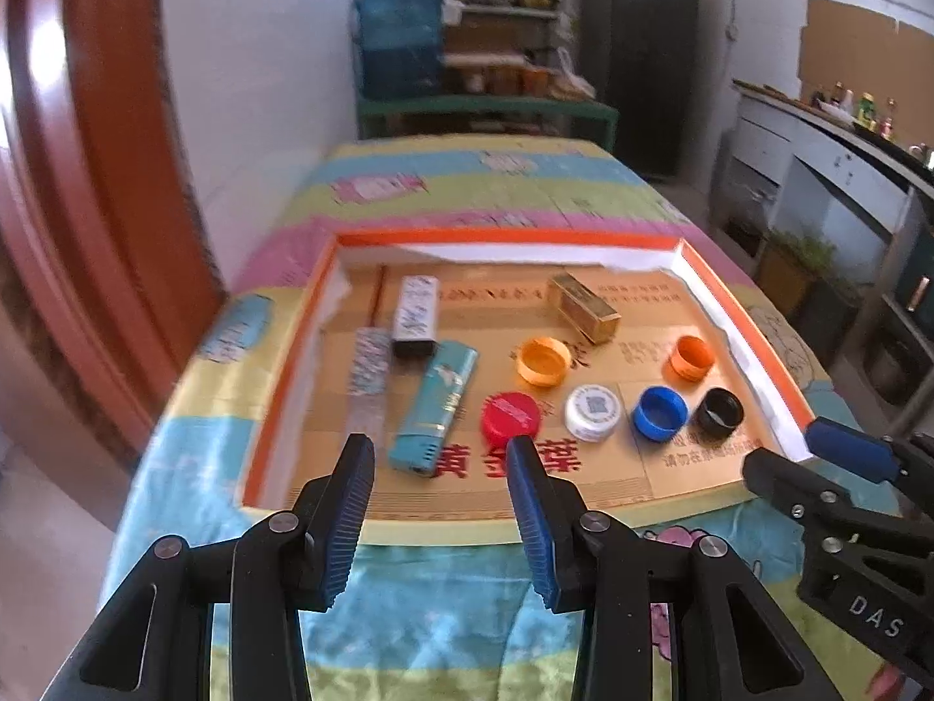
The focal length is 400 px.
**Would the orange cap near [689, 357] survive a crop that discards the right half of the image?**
no

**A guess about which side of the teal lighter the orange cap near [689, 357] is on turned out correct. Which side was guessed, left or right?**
right

